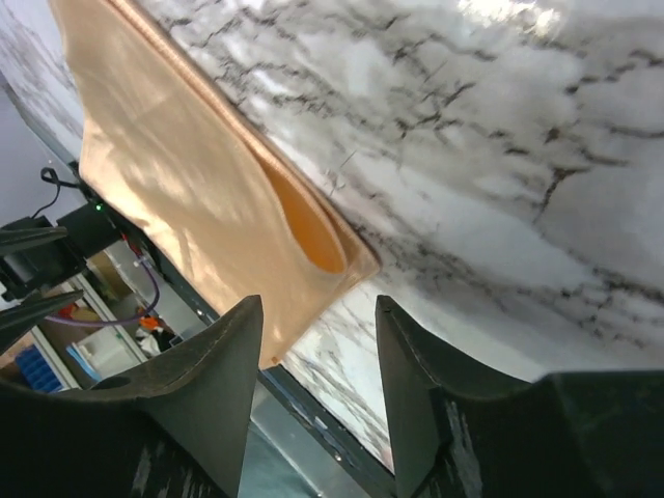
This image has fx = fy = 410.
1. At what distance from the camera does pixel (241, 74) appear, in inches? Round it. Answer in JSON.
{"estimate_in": 6}
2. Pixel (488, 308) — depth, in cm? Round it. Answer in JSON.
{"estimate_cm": 13}
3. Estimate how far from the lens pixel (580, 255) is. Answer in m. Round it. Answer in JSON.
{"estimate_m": 0.09}
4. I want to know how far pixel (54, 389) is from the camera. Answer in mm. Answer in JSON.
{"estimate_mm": 2080}
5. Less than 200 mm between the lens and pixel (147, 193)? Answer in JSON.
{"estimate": false}
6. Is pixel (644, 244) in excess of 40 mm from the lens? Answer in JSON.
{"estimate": true}
